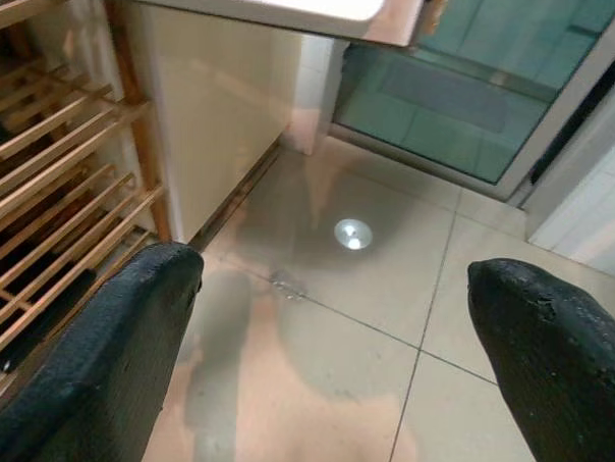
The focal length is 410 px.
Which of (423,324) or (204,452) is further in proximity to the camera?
(423,324)

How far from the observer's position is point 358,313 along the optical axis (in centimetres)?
92.7

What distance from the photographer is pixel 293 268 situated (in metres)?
0.98

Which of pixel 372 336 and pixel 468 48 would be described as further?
pixel 468 48

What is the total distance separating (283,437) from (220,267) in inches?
15.48

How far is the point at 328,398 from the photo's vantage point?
815mm

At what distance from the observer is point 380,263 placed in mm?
1018

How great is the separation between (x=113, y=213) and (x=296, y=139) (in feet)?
2.23

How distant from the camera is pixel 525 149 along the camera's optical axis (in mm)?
1139

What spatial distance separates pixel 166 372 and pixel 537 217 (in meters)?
1.23

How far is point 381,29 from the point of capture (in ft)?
1.28

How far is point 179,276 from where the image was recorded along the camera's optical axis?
0.09 meters

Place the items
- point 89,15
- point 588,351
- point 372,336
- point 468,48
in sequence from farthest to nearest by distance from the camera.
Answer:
point 468,48
point 372,336
point 89,15
point 588,351

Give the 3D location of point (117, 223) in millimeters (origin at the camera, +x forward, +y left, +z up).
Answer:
(764, 355, 13)

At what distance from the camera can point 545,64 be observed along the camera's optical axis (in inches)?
40.02

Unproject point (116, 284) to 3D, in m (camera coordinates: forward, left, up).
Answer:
(0.073, 0.034, -0.009)

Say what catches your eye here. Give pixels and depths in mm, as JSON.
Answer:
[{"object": "tiled floor", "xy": [361, 327], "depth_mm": 907}]

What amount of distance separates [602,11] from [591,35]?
0.05m
